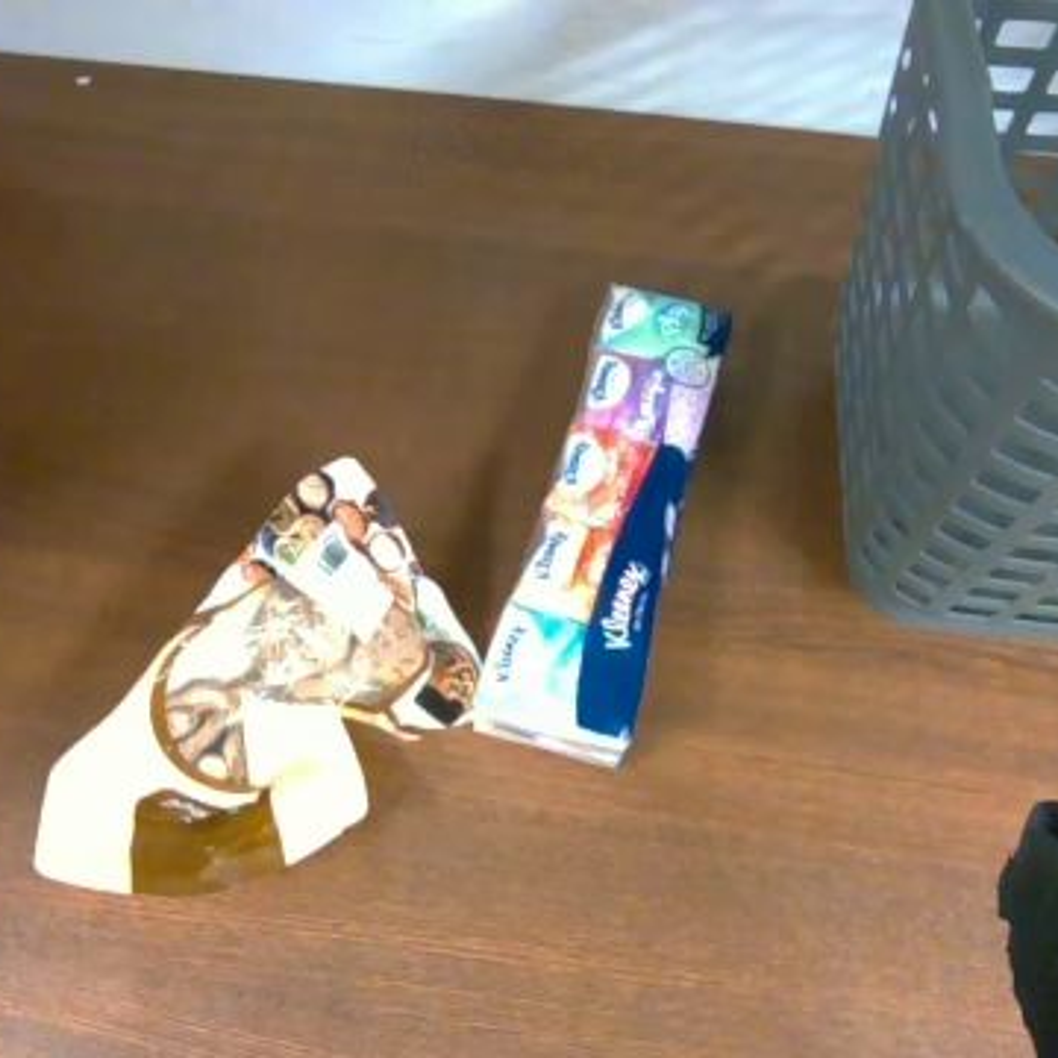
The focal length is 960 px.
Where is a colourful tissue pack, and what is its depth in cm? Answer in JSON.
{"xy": [568, 650], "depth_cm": 44.0}
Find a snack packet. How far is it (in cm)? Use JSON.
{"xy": [204, 792], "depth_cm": 42.3}
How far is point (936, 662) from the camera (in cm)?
49.9
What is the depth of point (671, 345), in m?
0.52
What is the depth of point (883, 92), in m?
0.67
